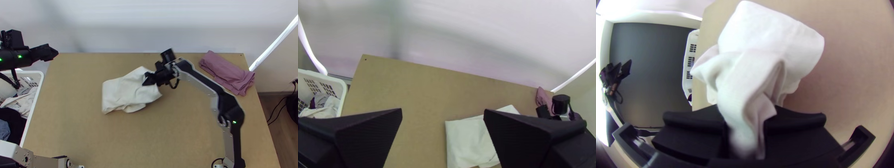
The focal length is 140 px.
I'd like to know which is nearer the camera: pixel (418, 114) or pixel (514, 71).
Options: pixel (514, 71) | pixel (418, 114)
pixel (418, 114)
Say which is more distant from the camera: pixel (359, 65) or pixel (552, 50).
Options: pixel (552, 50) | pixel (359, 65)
pixel (552, 50)
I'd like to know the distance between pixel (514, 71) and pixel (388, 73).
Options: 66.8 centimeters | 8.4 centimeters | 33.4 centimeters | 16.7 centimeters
66.8 centimeters
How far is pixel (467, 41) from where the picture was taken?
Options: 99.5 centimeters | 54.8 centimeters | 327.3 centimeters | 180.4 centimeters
54.8 centimeters
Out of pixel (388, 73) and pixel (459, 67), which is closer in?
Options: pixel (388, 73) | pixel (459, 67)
pixel (388, 73)
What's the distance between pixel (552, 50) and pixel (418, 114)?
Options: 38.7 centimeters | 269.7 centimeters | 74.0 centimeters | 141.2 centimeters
74.0 centimeters
